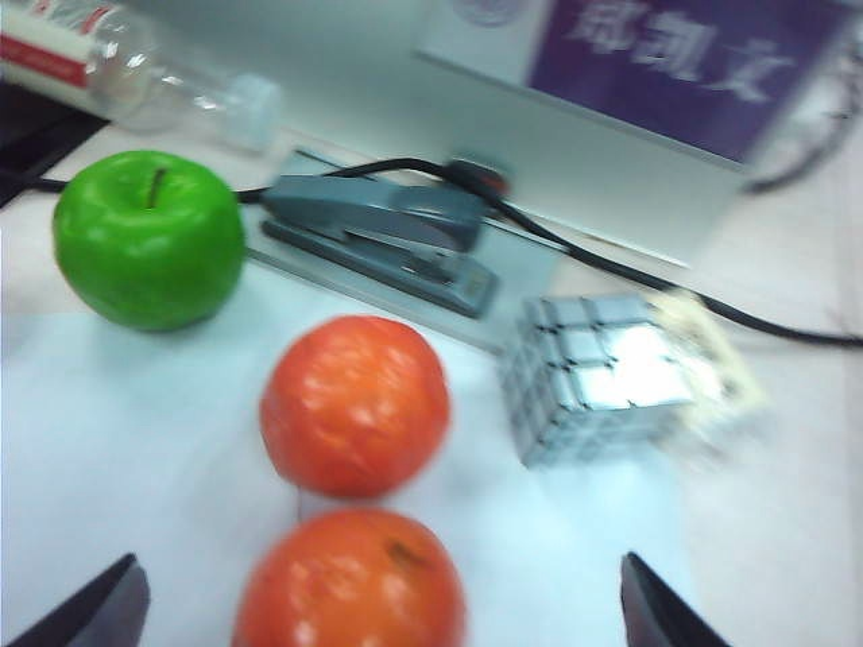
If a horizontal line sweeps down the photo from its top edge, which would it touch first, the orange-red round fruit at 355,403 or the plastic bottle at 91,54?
The plastic bottle.
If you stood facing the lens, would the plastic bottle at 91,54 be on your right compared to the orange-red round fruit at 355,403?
Yes.
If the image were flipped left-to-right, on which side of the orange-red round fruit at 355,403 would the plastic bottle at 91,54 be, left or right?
Right.
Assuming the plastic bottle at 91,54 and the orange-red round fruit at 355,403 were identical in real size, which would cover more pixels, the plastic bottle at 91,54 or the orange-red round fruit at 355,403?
The orange-red round fruit.
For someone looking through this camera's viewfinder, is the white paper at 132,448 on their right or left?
Left.
